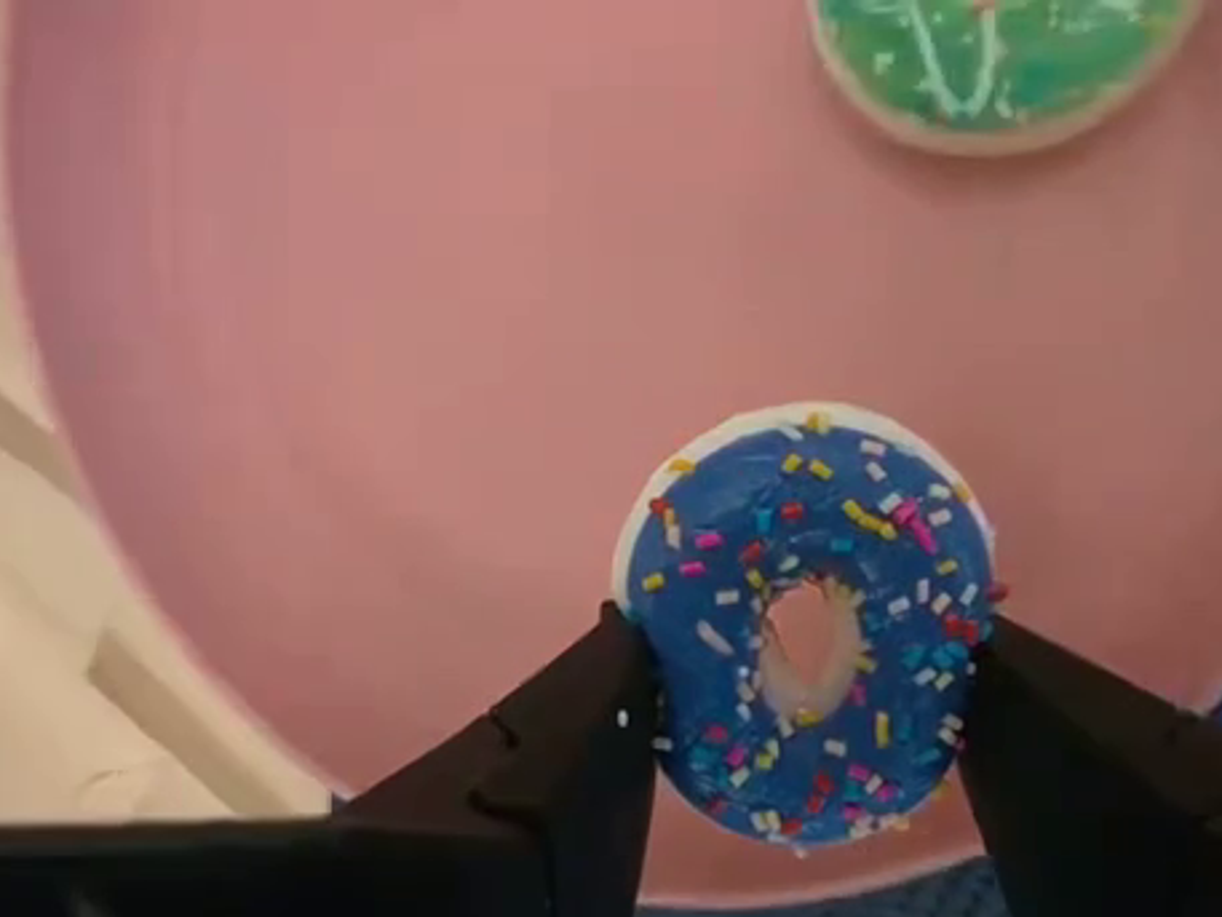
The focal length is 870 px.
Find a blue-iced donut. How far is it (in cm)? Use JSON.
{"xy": [808, 495], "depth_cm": 9.1}
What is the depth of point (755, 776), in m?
0.095
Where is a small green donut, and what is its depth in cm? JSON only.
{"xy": [980, 78], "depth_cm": 10.5}
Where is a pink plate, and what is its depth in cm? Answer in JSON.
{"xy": [445, 241], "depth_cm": 14.3}
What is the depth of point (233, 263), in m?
0.149
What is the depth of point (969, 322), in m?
0.121
